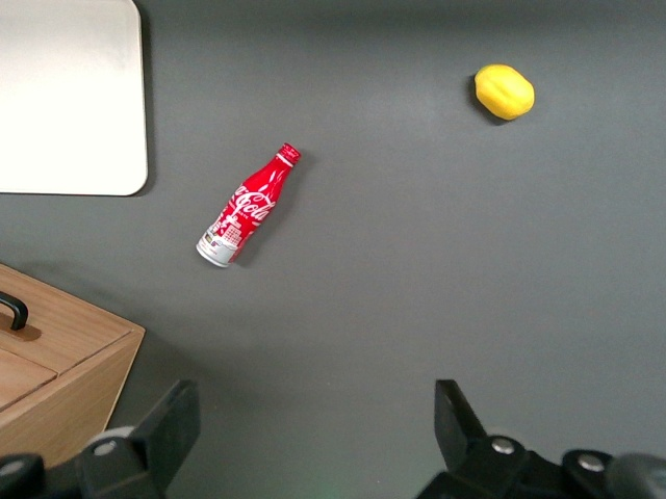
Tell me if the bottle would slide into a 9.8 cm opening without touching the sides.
Yes.
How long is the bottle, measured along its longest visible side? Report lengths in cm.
18.5 cm.
